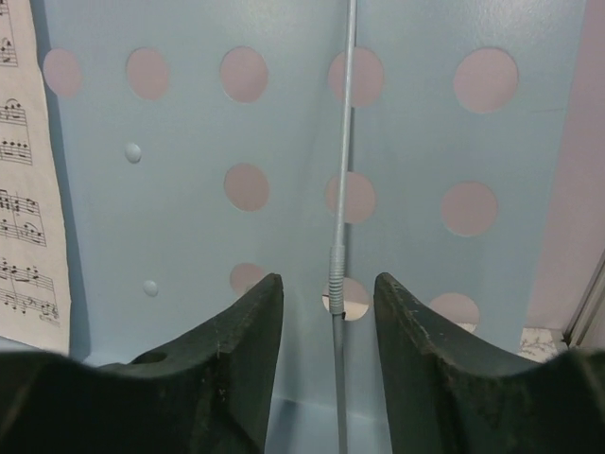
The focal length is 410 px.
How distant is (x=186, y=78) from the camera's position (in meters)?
0.162

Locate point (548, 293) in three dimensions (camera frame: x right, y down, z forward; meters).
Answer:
(0.464, 0.125, 0.734)

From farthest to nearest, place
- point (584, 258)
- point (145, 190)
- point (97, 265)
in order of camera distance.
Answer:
point (584, 258)
point (97, 265)
point (145, 190)

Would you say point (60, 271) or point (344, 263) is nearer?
point (344, 263)

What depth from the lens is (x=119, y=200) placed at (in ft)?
0.613

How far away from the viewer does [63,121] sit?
18.5cm

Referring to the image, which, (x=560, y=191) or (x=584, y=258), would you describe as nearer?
(x=560, y=191)

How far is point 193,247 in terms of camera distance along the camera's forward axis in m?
0.180

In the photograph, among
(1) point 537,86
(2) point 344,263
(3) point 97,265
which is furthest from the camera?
(3) point 97,265

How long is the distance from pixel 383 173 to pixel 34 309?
0.198 metres

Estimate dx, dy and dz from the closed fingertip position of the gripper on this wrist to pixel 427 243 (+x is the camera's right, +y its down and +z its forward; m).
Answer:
(0.037, -0.014, 0.000)

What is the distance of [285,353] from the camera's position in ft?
0.593

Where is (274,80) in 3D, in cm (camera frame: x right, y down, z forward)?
(-1.0, -5.4, 15.2)

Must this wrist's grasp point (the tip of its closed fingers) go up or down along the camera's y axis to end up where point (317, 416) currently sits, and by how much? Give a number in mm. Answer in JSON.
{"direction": "down", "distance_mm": 63}

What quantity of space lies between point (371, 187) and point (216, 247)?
0.072 m

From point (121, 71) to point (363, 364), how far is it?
156 millimetres

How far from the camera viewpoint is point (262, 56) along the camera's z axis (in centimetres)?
15.1

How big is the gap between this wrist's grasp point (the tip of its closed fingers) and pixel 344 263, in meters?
0.015

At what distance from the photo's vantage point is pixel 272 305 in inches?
4.76

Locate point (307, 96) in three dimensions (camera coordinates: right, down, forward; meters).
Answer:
(0.002, -0.048, 0.150)

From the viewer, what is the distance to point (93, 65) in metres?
0.174

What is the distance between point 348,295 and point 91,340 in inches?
5.73

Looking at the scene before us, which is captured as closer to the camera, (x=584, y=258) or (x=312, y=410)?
(x=312, y=410)

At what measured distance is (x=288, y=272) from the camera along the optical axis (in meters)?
0.171

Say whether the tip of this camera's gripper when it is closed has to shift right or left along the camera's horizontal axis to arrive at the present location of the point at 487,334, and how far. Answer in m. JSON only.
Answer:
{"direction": "right", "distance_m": 0.060}

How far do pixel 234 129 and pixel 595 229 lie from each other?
0.704m

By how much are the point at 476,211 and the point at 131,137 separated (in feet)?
0.465
